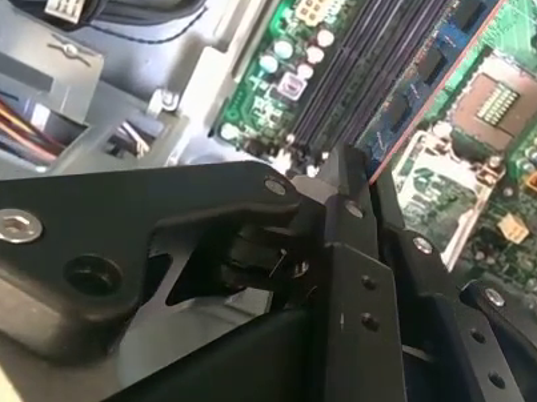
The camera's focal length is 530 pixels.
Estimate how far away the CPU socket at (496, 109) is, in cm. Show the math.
Physical size ≈ 4.0 cm
Opposite edges: (476, 140), (521, 71)
Apparent size = √((521 - 476)² + (140 - 71)²) = 82 px
Depth = focal length × physical size / apparent size = 530 × 4.0 / 82 = 25.9 cm
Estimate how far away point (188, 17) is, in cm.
25.5
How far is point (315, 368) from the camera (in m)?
0.073
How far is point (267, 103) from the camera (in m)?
0.263
